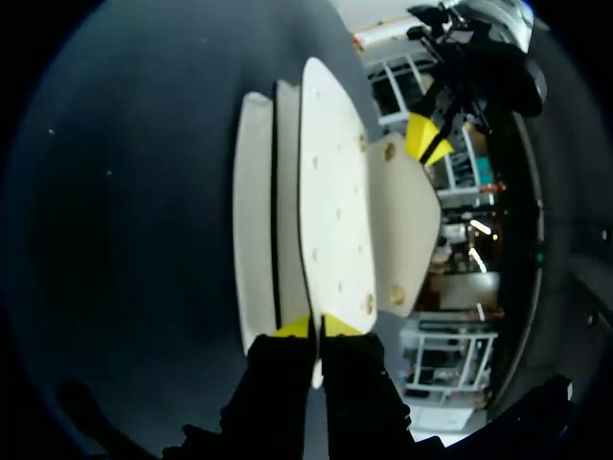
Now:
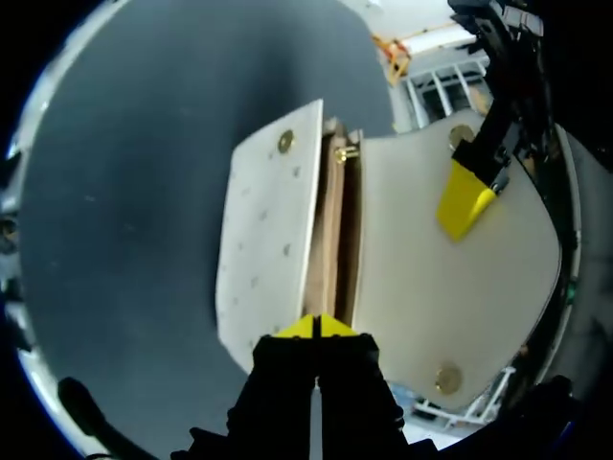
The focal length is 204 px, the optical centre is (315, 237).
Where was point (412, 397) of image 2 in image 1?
[401, 377]
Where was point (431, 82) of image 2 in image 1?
[382, 73]
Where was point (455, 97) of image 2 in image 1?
[405, 86]
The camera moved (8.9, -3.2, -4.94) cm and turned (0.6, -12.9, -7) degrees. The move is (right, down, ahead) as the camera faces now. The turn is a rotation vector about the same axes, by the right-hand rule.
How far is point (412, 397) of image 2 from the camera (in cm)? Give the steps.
Same point in image 1: (401, 377)
Lens distortion: too large to triangulate
Estimated depth ≈ 199.4 cm
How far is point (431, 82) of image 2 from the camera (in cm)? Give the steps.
Same point in image 1: (382, 73)
Lens distortion: too large to triangulate
Estimated depth ≈ 230.8 cm
